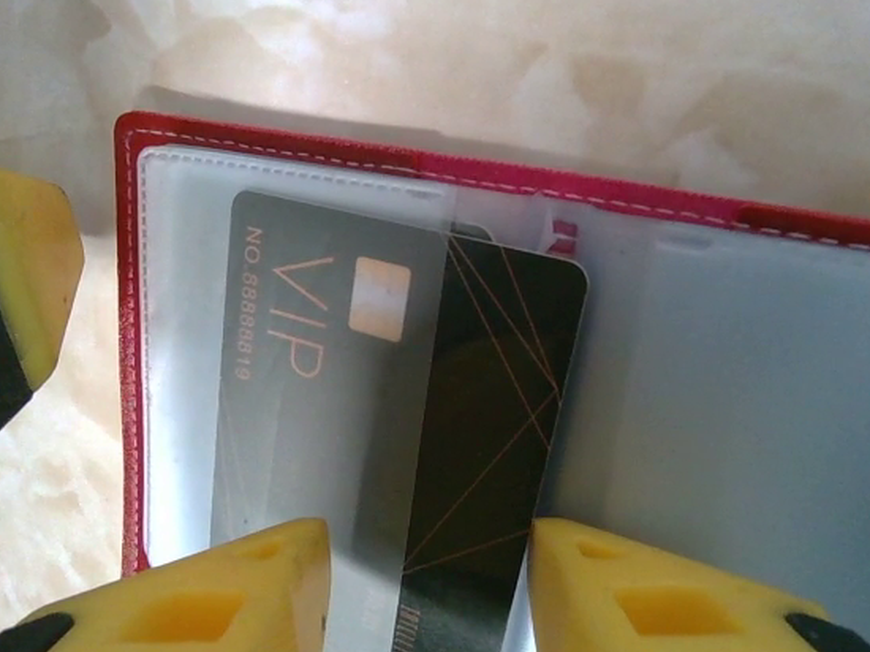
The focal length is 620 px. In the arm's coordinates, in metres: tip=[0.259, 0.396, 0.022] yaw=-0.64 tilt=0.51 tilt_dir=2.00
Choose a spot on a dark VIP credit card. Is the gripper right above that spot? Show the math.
Dark VIP credit card: at (396, 386)
Where the gripper would land: (446, 528)
Gap right in the image ~ -0.009 m
Gap up in the image ~ 0.022 m
Image right, in the arm's axes = (cos(yaw), sin(yaw)) = (cos(-0.64), sin(-0.64)) = (0.802, -0.597)
Image up, in the arm's axes = (-sin(yaw), cos(yaw)) = (0.597, 0.802)
Move = gap right * image right + gap up * image up = -0.009 * (0.802, -0.597) + 0.022 * (0.597, 0.802) = (0.006, 0.023) m
Target = tip + move = (0.259, 0.396) + (0.006, 0.023) = (0.265, 0.419) m
Distance to move = sqrt(0.006**2 + 0.023**2) = 0.024 m
Lined up (within 0.02 m)? 0.024 >= 0.02, so no
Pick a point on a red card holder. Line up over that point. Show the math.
Red card holder: at (396, 165)
Where the gripper would land: (446, 528)
Gap right in the image ~ -0.010 m
Gap up in the image ~ 0.056 m
Image right, in the arm's axes = (cos(yaw), sin(yaw)) = (cos(-0.64), sin(-0.64)) = (0.802, -0.597)
Image up, in the arm's axes = (-sin(yaw), cos(yaw)) = (0.597, 0.802)
Move = gap right * image right + gap up * image up = -0.010 * (0.802, -0.597) + 0.056 * (0.597, 0.802) = (0.025, 0.051) m
Target = tip + move = (0.259, 0.396) + (0.025, 0.051) = (0.284, 0.447) m
Distance to move = sqrt(0.025**2 + 0.051**2) = 0.057 m
Lined up to begin with (within 0.02 m)? 0.057 >= 0.02, so no
